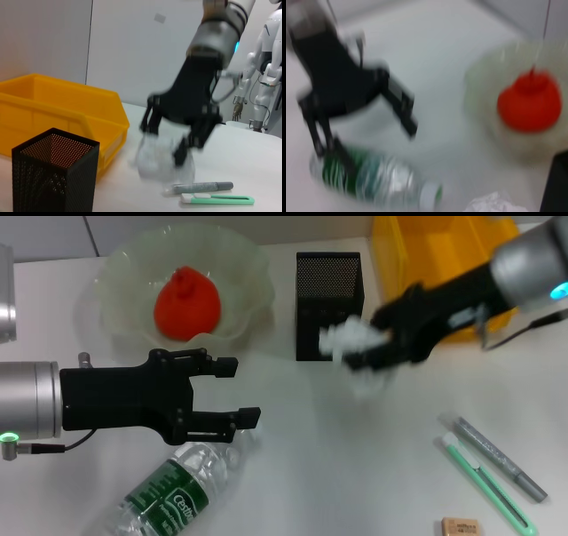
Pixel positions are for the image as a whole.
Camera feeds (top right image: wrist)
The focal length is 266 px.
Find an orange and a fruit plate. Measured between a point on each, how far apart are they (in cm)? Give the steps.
Orange: pixel (528, 101), depth ≈ 36.1 cm
Fruit plate: pixel (479, 88), depth ≈ 42.5 cm
Gap across the image ≈ 5.8 cm
Depth gap = 42.5 - 36.1 = 6.4 cm
Total distance = √(gap across the image² + depth gap²) = √(5.8² + 6.4²) = 8.6 cm
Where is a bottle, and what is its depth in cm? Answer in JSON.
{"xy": [374, 181], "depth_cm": 32.4}
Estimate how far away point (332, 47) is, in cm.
29.6
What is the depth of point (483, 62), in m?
0.437
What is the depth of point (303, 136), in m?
0.471
